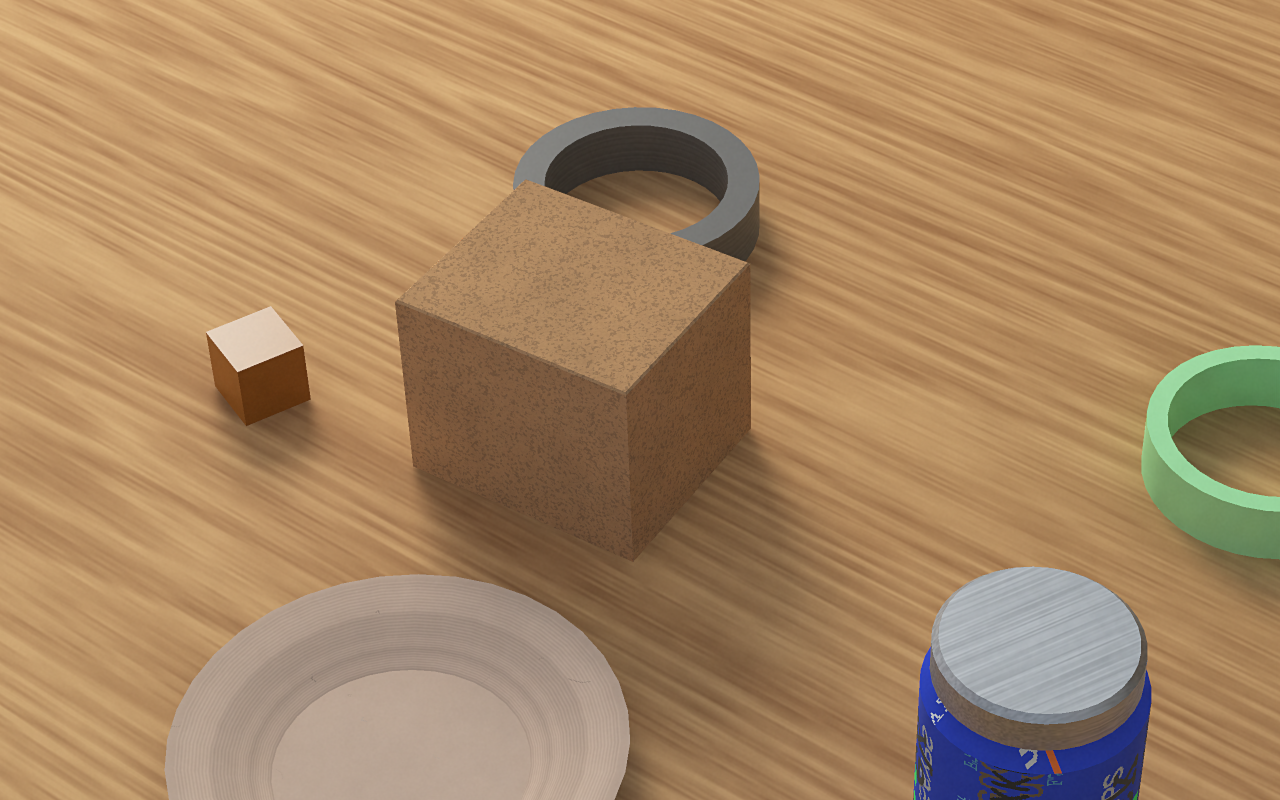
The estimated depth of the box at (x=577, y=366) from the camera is 1014 mm.
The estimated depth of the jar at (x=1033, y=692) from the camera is 804 mm.
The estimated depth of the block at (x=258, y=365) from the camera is 1106 mm.
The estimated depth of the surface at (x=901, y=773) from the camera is 981 mm.
